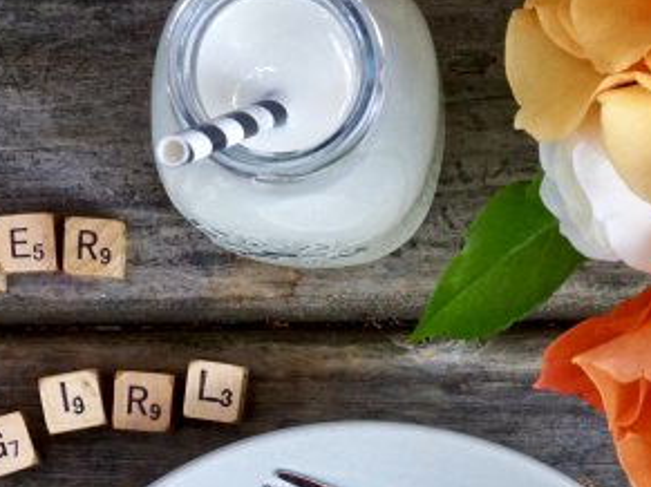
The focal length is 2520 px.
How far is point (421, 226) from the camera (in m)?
0.614
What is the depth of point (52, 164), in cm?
61.7
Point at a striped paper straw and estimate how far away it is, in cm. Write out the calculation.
Location: (220, 132)
Edges: (157, 159), (285, 108)
Apparent span = √((285 − 157)² + (159 − 108)²) = 138 px
Real span ≈ 2.8 cm
Distance = focal length × real span ÷ apparent span = 2520 × 2.8 ÷ 138 = 51.1 cm
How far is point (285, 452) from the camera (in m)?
0.588
